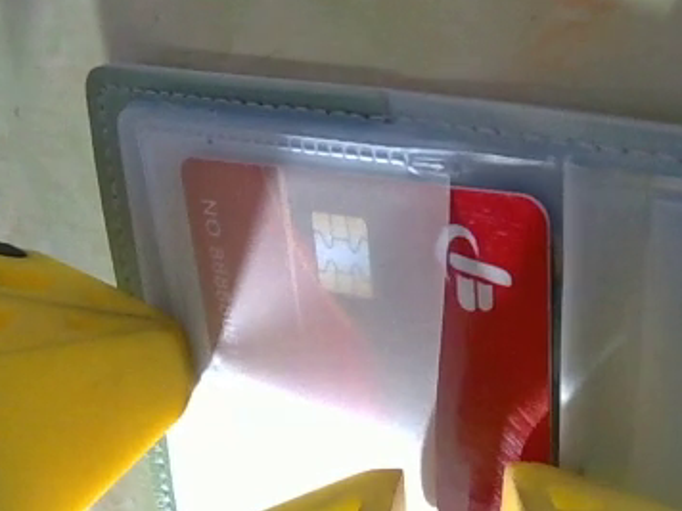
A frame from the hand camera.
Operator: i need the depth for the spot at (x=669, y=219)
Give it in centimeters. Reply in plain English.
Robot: Along the camera's viewing axis, the spot at (x=669, y=219) is 6.9 centimeters out.
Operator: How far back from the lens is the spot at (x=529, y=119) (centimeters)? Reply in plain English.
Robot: The distance from the camera to the spot at (x=529, y=119) is 8.0 centimeters.
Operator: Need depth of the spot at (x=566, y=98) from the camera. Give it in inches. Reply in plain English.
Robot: The spot at (x=566, y=98) has a depth from the camera of 3.0 inches.
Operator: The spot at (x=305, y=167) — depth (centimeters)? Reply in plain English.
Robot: Measured from the camera, the spot at (x=305, y=167) is 9.7 centimeters away.
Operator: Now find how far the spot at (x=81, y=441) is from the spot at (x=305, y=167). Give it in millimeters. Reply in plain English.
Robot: Straight-line distance, the spot at (x=305, y=167) to the spot at (x=81, y=441): 50 millimeters.
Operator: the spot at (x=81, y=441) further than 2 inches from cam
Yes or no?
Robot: yes
